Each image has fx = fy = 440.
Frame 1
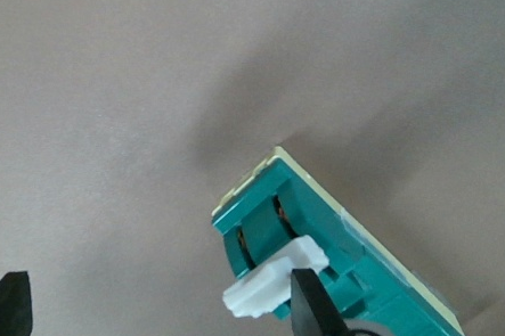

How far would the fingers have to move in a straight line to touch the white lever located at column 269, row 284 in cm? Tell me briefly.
Around 4.2 centimetres, I'd say.
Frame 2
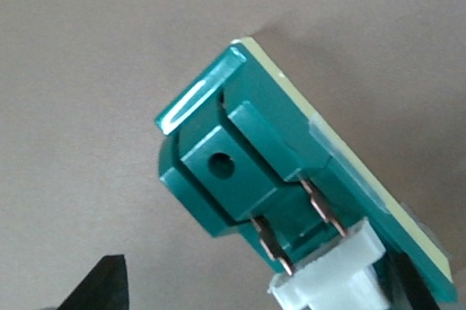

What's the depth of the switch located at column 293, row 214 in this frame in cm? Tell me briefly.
14.8 centimetres.
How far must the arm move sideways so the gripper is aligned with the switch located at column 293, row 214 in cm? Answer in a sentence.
That's 1.4 centimetres right.
